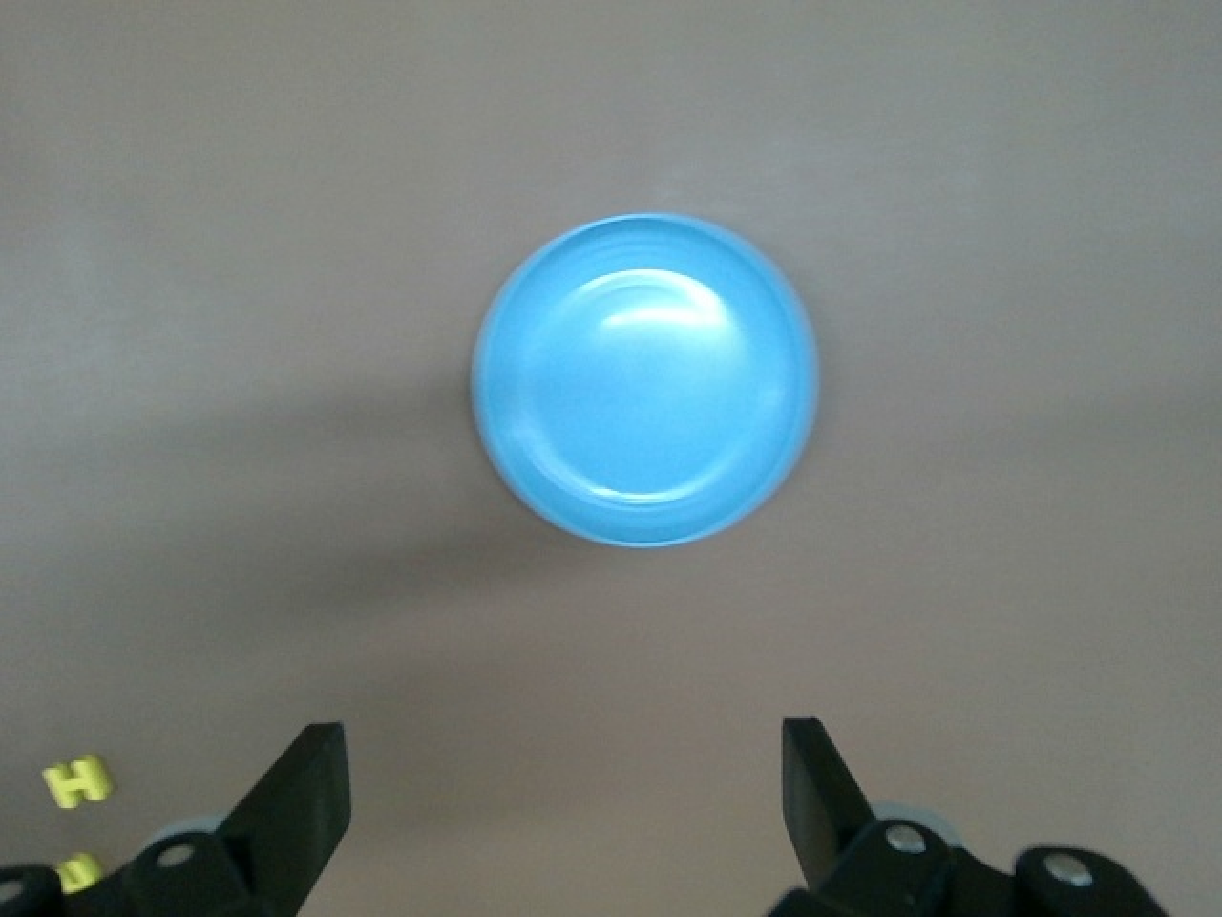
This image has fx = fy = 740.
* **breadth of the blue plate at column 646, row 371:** 201 mm
